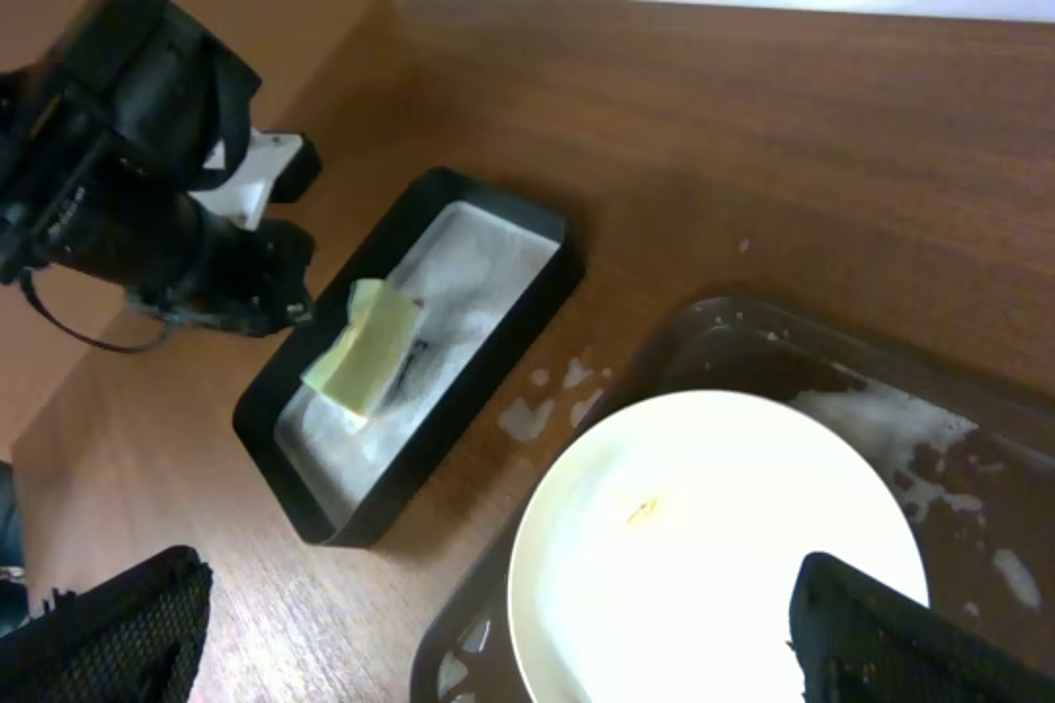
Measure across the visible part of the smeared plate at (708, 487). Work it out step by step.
Actual size ≈ 18.3 cm
Edge pixels: (514, 548), (914, 544)
Apparent size = √((914 - 514)² + (548 - 544)²) = 400 px
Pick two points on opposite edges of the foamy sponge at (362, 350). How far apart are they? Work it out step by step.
Actual size ≈ 8.1 cm
Edge pixels: (335, 401), (396, 291)
Apparent size = √((396 - 335)² + (401 - 291)²) = 126 px
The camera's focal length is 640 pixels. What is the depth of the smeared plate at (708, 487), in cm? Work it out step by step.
Distance from the camera = focal length · actual size / apparent size = 640 · 18.3 / 400 = 29.3 cm
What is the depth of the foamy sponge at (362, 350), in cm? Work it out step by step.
Distance from the camera = focal length · actual size / apparent size = 640 · 8.1 / 126 = 41.1 cm
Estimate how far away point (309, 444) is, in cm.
50.2
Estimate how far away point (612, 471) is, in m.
0.348
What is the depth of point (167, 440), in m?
0.626
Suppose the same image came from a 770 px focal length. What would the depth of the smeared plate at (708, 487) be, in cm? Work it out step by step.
Distance from the camera = focal length · actual size / apparent size = 770 · 18.3 / 400 = 35.2 cm
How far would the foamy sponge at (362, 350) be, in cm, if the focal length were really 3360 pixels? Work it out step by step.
Distance from the camera = focal length · actual size / apparent size = 3360 · 8.1 / 126 = 216.0 cm
